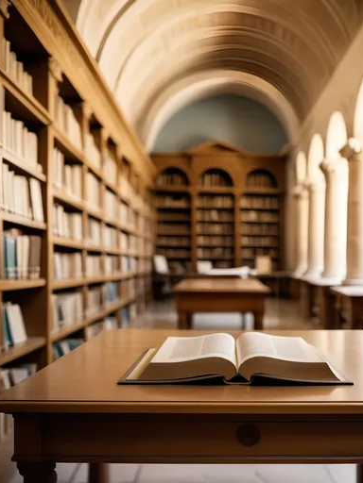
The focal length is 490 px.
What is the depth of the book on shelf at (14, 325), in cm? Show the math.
Edge pixels: (9, 302), (10, 346)
Real size ≈ 30.7 cm
Size in the image = √((10 − 9)² + (346 − 302)²) = 44 px
Distance = focal length × real size ÷ size in the image = 490 × 30.7 ÷ 44 = 341.9 cm
